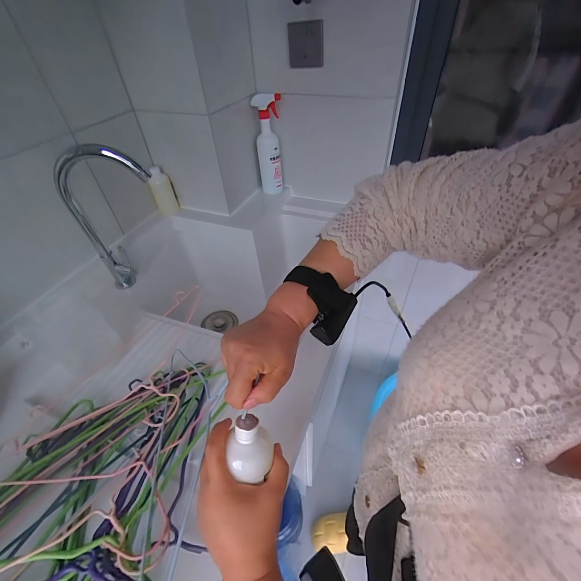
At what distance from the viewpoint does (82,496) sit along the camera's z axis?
405mm

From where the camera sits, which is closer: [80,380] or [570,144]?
[570,144]

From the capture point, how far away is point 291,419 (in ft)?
4.52

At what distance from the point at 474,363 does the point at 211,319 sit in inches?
31.86

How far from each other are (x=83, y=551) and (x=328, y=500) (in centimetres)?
112.8

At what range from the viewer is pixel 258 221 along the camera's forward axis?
941 mm

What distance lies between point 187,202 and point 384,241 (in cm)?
73.7

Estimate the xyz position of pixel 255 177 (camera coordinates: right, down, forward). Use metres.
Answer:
(-0.111, -0.357, 0.931)

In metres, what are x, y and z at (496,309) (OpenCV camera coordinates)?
(0.136, 0.013, 0.194)

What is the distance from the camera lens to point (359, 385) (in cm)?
148.4

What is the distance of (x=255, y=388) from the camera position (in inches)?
11.18

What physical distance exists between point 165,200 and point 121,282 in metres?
0.29

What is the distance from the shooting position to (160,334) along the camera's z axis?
629 millimetres

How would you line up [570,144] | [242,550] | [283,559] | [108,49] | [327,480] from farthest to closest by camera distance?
[327,480] > [283,559] > [108,49] > [242,550] > [570,144]

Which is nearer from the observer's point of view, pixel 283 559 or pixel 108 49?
pixel 108 49

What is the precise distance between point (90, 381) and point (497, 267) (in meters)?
0.66

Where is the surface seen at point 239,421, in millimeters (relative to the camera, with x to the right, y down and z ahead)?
(-51, 129, 290)

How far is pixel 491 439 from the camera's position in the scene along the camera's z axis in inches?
6.52

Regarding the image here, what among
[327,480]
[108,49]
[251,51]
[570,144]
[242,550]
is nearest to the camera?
[570,144]

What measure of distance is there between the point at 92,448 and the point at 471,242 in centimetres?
56.3

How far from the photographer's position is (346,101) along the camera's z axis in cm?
82.5

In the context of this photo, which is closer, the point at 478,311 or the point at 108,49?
the point at 478,311

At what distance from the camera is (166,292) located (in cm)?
80.8
